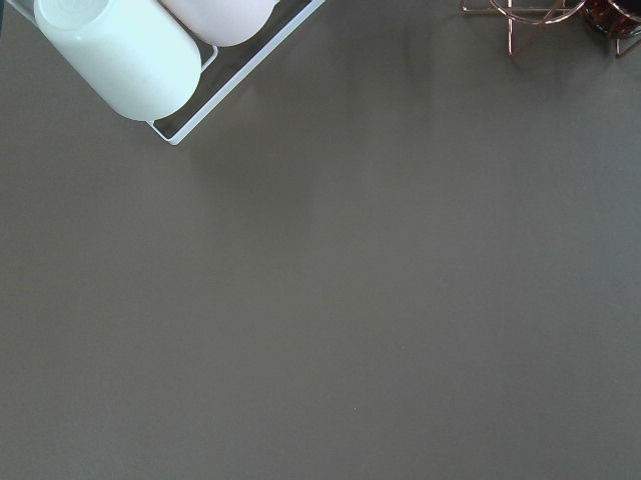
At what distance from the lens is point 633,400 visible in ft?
1.24

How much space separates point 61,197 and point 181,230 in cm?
11.3

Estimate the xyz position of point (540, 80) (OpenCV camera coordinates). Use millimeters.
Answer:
(188, -139, 399)

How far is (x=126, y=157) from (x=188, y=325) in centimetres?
15.8

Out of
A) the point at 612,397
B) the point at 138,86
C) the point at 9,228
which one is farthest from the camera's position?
the point at 9,228

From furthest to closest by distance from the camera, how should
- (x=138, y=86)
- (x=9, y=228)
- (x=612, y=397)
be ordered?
(x=9, y=228)
(x=612, y=397)
(x=138, y=86)

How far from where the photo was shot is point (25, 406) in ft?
1.32

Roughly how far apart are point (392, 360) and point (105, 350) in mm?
245

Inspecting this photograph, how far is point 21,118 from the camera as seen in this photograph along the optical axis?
419 millimetres

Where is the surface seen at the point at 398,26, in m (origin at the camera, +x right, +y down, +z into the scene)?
(0.068, -0.190, 0.408)

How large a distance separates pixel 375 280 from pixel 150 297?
19.4 cm

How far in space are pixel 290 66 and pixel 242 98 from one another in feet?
0.17

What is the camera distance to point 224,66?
41.2 cm

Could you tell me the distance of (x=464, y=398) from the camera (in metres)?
0.38

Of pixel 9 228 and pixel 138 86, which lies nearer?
pixel 138 86

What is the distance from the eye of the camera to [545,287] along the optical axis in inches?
15.22

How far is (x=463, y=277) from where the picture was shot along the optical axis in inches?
15.38

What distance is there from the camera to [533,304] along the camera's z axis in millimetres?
386

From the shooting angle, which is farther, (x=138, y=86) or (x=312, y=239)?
(x=312, y=239)

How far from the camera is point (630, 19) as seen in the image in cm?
35.2

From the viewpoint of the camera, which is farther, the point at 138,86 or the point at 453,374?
the point at 453,374

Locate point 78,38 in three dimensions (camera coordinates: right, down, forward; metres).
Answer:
(-0.132, -0.112, 0.254)

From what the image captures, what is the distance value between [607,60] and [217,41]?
1.069 feet
